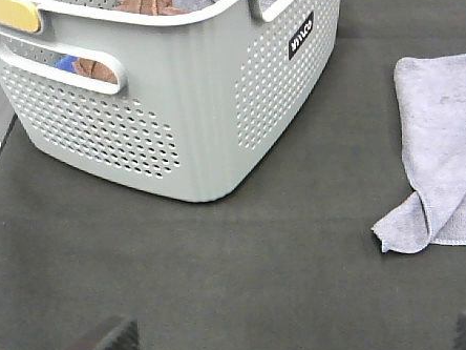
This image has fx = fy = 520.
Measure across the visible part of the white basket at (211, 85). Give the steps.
True size: about 29.4 cm
Edge pixels: (5, 93), (309, 93)
Size in the image = 309 - 5 = 304 px
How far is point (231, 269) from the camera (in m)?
0.441
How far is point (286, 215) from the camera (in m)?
0.482
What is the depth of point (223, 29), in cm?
36.4
